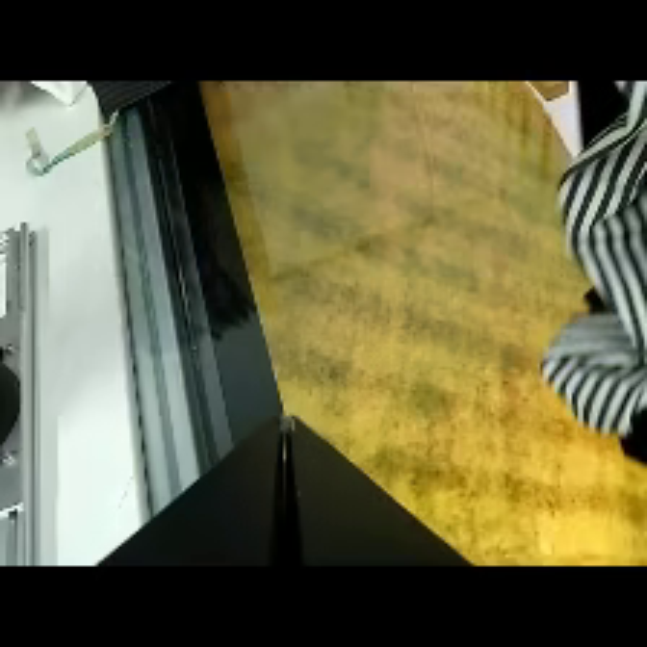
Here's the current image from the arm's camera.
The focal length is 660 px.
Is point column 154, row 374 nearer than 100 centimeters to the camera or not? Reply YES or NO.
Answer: YES
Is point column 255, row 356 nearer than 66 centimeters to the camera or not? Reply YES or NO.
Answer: YES
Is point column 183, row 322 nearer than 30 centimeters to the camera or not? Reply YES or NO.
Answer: NO
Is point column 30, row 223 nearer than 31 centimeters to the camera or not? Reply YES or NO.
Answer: NO
